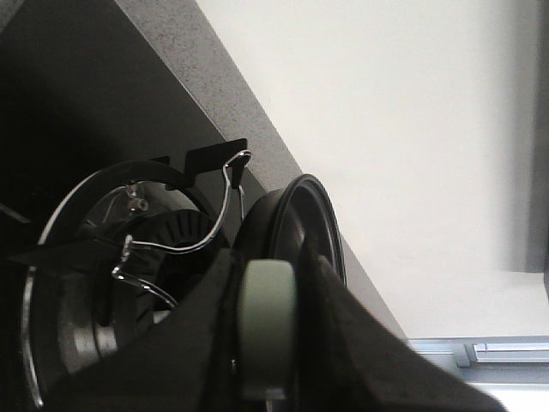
which farther the spot at pixel column 150, row 94 vs the spot at pixel column 286, row 118: spot at pixel column 286, row 118
the spot at pixel column 523, row 217 camera depth (meters): 0.620
the spot at pixel column 382, row 96 range from camera (meters): 0.461
the spot at pixel column 424, row 386 distance from lens (meters): 0.062
the spot at pixel column 175, row 201 z-depth (meters): 0.294
the spot at pixel column 87, row 287 camera depth (meters): 0.214
